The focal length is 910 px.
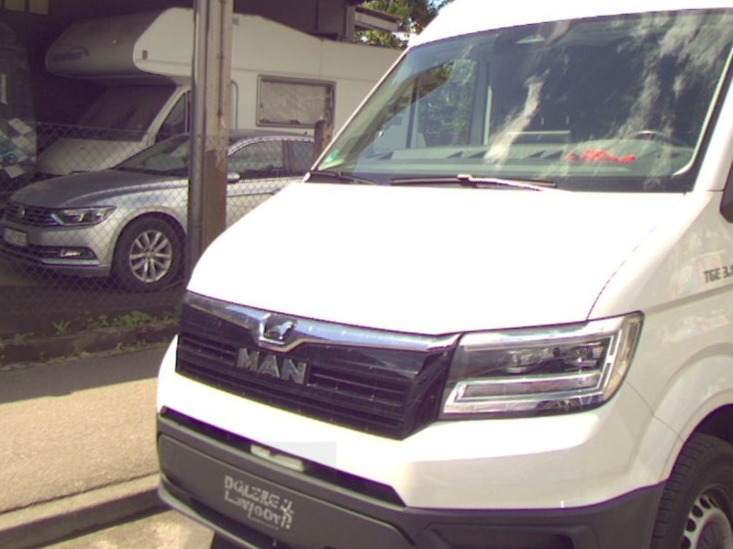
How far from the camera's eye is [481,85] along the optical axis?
16.1 ft

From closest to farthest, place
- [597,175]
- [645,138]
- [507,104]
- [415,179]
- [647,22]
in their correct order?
[597,175]
[645,138]
[415,179]
[647,22]
[507,104]

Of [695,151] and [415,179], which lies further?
[415,179]

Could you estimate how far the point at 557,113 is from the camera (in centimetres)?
457

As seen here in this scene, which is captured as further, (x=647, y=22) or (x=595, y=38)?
(x=595, y=38)

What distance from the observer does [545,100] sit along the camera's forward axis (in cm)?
474

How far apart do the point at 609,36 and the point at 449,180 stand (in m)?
1.17

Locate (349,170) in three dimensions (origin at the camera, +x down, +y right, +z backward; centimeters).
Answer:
(-43, -7, -380)

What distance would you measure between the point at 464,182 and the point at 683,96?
30.5 inches

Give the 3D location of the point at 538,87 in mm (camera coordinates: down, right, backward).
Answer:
(-952, 905, -4778)

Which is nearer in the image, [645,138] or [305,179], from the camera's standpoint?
[645,138]

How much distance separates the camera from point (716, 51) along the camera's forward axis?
127 inches

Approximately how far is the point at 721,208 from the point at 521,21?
54.2 inches

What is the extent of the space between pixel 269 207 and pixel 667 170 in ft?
4.84

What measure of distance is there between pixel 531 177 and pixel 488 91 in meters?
2.01

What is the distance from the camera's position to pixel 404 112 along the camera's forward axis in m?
4.38

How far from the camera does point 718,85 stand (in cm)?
312

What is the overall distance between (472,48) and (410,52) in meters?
0.35

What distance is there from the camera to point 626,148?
3.25 m

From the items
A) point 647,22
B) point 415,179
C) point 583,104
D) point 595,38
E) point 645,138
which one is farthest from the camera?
point 583,104

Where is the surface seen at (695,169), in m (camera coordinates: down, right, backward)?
(-0.33, 1.04, -2.96)

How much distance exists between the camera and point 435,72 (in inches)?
166

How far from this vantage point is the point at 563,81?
15.2 feet
